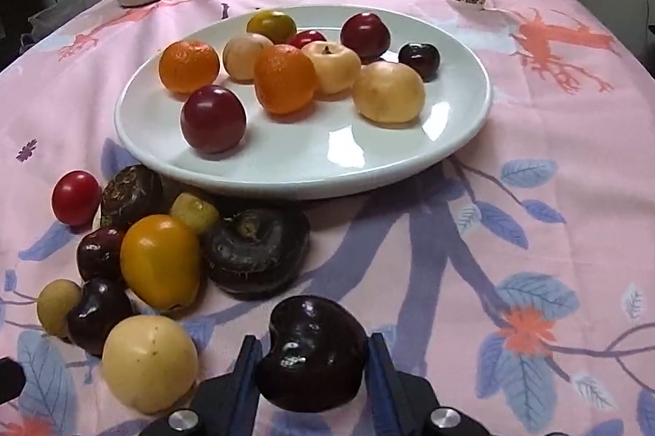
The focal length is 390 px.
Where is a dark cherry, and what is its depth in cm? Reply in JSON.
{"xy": [312, 367], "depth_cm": 10.6}
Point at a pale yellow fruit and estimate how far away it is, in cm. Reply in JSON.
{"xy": [150, 358], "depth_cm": 12.4}
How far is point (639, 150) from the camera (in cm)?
20.9
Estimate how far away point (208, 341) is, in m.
0.159
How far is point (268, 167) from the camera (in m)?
0.214
